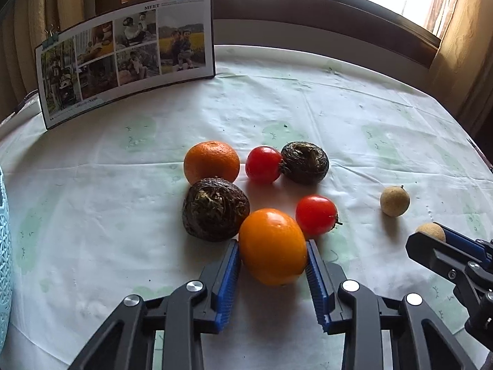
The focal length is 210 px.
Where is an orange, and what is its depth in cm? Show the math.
Pixel: (272, 241)
Edge pixels: (267, 208), (277, 285)
Apparent size = √((277 - 267)² + (285 - 208)²) = 78 px
Physical size ≈ 4.1 cm
Depth = focal length × physical size / apparent size = 210 × 4.1 / 78 = 11.0 cm
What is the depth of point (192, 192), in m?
0.119
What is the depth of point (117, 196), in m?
0.139
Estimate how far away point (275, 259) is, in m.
0.099
